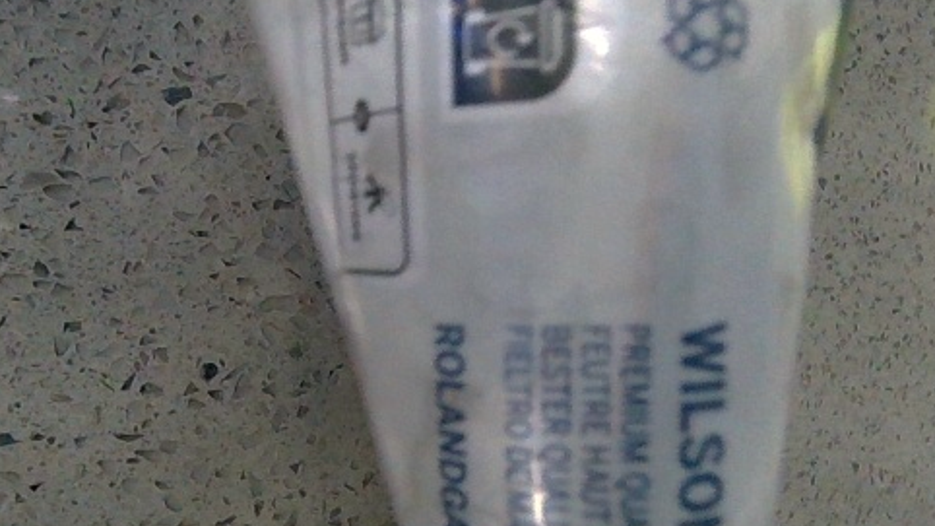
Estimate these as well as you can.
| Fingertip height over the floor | 0.038 m |
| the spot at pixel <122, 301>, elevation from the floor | 0.000 m |
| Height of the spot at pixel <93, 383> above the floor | 0.000 m |
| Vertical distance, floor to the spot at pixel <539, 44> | 0.077 m |
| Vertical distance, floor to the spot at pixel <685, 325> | 0.082 m |
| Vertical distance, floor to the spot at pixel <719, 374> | 0.083 m |
